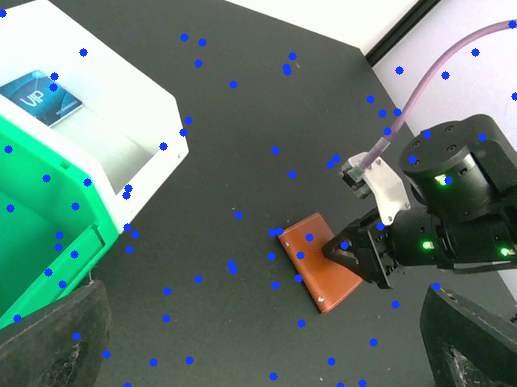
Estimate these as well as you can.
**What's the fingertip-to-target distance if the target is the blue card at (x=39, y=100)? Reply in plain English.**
32.8 centimeters in a straight line.

